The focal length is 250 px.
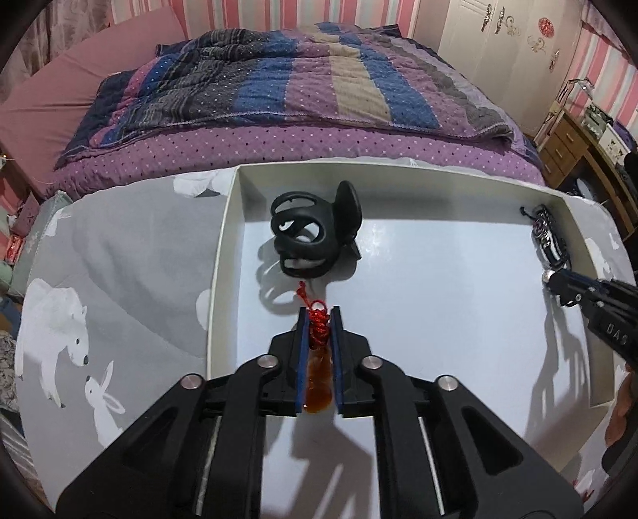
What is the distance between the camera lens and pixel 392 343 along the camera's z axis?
0.427ft

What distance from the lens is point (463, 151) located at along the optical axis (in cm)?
66.9

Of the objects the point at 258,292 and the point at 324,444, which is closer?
the point at 324,444

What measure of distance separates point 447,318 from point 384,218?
81mm

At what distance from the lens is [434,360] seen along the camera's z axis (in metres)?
0.126

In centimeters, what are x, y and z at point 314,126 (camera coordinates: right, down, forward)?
(-1.2, -37.6, 65.5)

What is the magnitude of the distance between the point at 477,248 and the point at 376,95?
0.745m

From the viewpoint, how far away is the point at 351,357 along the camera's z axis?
0.079 meters

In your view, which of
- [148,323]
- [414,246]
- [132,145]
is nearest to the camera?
[148,323]

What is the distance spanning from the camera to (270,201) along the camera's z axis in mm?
164

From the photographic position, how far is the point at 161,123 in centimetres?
62.9

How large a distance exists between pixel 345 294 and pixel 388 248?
4.4cm

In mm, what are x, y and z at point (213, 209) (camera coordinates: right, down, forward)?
(-74, -32, 162)

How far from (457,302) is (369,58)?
1293 millimetres

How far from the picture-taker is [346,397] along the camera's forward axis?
0.062m

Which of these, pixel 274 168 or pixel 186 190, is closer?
pixel 274 168

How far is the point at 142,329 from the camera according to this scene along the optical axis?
12.2 centimetres
